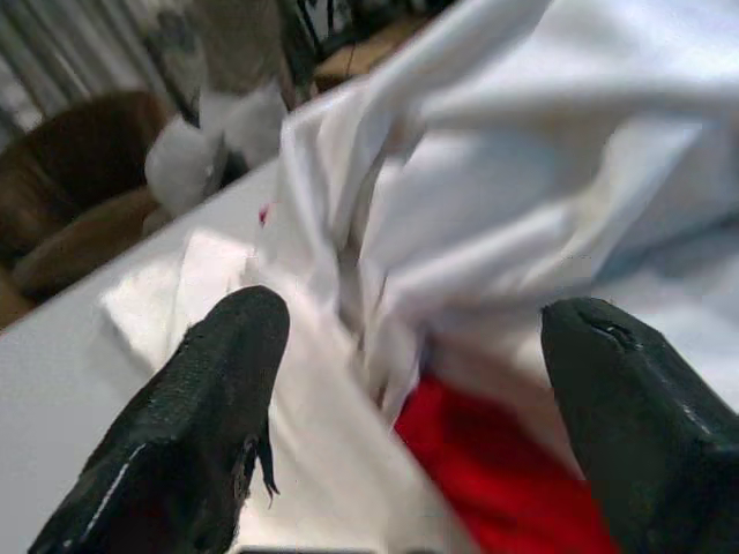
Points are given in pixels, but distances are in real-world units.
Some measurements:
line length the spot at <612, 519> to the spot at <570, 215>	69 mm
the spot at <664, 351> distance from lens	72 mm
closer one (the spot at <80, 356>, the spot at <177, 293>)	the spot at <177, 293>
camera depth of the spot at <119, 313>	332 mm
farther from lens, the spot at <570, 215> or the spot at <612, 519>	the spot at <570, 215>
